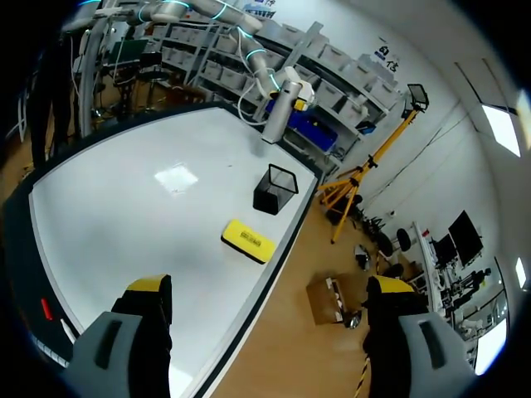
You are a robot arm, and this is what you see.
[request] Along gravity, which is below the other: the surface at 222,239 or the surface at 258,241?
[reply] Of the surface at 222,239 and the surface at 258,241, the surface at 222,239 is lower.
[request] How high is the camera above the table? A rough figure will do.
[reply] The lens's height over the table is 12 inches.
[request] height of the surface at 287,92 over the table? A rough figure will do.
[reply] Relative to the table, the height of the surface at 287,92 is 10 inches.
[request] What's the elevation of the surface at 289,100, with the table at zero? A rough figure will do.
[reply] Measured up from the table, the surface at 289,100 is at 10 inches.
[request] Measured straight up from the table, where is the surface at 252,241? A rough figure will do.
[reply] Relative to the table, the height of the surface at 252,241 is 1 inch.
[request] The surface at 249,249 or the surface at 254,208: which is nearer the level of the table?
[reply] The one that's lower is the surface at 254,208.
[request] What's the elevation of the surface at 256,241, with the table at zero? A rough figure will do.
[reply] Relative to the table, the height of the surface at 256,241 is 1 inch.
